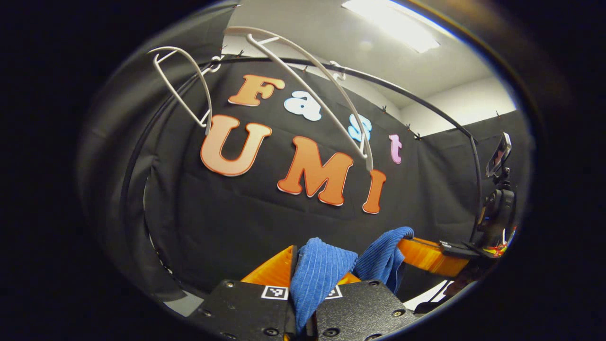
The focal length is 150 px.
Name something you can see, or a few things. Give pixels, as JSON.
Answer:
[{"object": "blue garment", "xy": [320, 272]}]

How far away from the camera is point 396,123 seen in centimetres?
94.6
